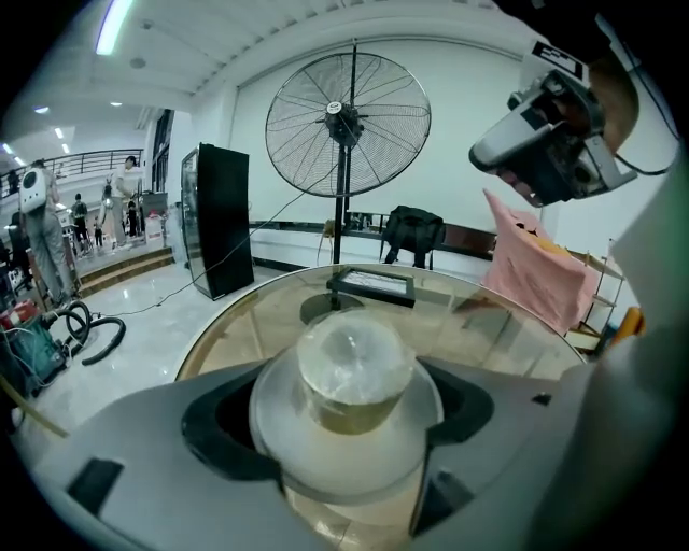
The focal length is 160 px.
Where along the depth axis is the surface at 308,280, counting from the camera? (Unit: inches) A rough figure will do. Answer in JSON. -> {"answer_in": 14}
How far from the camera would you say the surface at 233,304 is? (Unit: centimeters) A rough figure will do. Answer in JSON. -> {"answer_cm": 22}
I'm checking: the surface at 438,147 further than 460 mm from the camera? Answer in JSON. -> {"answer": true}
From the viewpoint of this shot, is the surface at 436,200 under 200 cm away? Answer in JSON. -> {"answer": true}
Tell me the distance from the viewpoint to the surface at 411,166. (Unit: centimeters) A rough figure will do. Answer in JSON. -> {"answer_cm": 114}
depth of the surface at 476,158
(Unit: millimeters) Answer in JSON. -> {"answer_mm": 99}
